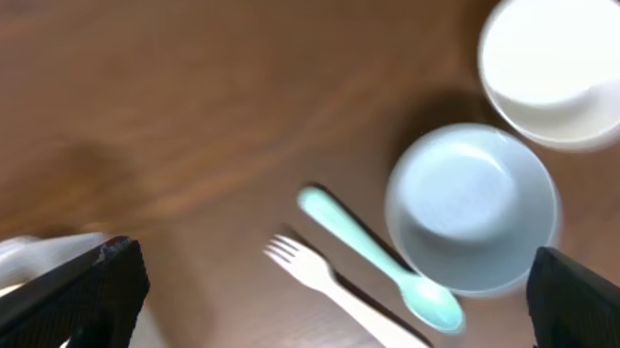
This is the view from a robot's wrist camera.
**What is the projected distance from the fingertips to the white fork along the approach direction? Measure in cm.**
About 21.2 cm

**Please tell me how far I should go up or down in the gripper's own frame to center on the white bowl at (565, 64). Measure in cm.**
Down 4.3 cm

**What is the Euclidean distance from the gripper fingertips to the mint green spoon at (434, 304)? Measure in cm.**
About 29.4 cm

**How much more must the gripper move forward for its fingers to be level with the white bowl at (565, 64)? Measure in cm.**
About 28.2 cm

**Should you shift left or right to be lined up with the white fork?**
Left

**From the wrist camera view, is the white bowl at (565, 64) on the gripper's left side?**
No

